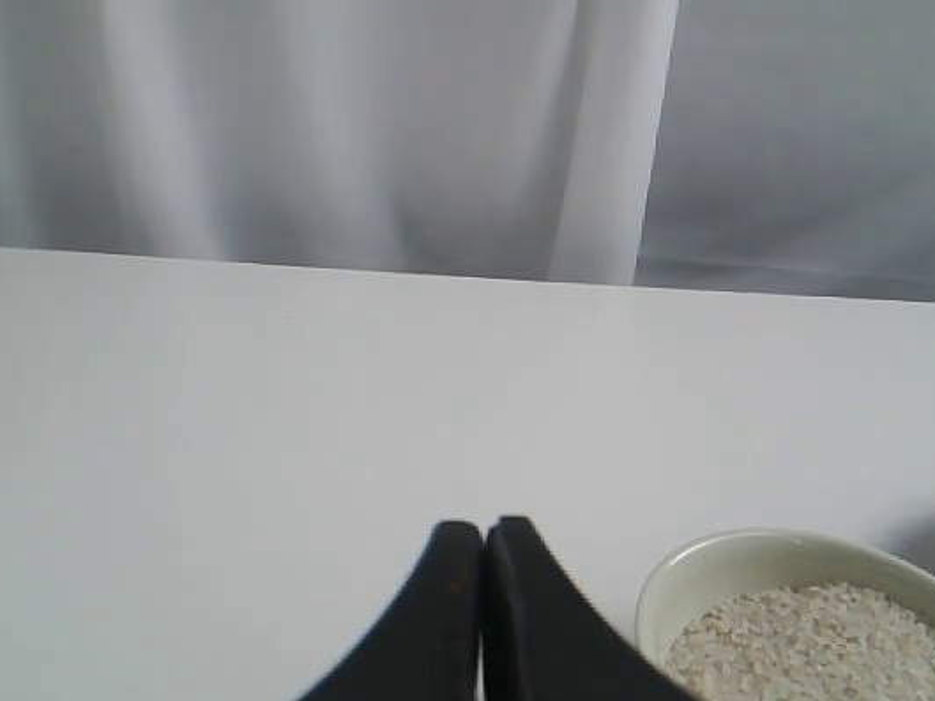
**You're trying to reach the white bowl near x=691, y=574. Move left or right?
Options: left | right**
right

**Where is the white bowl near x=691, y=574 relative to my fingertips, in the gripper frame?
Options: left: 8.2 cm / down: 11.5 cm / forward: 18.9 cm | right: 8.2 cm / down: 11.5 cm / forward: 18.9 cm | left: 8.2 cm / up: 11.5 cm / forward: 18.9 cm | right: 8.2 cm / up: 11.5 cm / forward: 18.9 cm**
right: 8.2 cm / down: 11.5 cm / forward: 18.9 cm

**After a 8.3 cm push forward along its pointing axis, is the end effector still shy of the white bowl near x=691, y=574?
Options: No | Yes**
Yes

